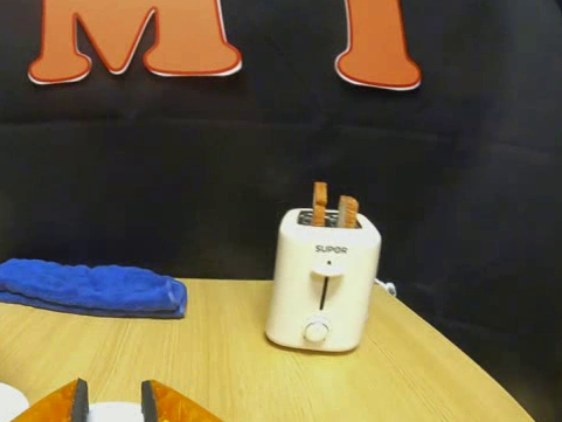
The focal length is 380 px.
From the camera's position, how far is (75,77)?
0.539 metres

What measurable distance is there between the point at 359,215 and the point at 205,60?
34.9 centimetres

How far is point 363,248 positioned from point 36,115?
1.922 ft

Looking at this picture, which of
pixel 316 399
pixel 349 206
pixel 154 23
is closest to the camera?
pixel 316 399

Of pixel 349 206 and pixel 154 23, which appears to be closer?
pixel 349 206

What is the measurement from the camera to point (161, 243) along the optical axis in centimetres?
63.3

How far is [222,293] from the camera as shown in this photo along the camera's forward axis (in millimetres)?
620

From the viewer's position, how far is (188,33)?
20.93 inches

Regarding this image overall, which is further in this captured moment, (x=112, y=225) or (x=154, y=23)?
(x=112, y=225)

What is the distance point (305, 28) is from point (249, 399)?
566 mm

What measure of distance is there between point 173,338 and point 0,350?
0.728 feet

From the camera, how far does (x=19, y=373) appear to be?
0.290 meters

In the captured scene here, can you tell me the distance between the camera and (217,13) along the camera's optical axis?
523 millimetres

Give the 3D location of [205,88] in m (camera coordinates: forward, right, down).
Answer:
(0.563, -0.107, -0.221)

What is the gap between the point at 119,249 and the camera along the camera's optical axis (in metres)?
0.625

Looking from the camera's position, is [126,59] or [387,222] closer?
[126,59]

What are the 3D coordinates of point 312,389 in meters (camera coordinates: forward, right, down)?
(0.356, 0.052, 0.204)

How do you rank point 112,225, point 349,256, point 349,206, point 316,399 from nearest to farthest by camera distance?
point 316,399 → point 349,256 → point 349,206 → point 112,225

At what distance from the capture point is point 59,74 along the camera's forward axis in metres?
0.532

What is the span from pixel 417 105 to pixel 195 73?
1.211ft

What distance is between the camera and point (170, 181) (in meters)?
0.602

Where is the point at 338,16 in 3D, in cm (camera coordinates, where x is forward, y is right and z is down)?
(52.8, 12.9, -33.6)

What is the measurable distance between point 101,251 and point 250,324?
0.325 metres
